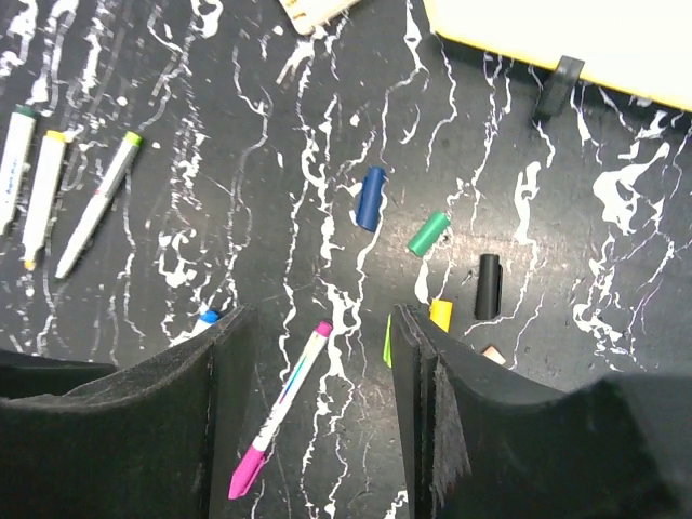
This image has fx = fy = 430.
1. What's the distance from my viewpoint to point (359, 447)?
28.7 cm.
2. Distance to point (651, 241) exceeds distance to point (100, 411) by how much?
20.2 cm.
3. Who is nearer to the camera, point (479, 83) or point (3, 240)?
Point (479, 83).
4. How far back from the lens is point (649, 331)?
25.3 cm.
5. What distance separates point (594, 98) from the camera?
26.2 cm.
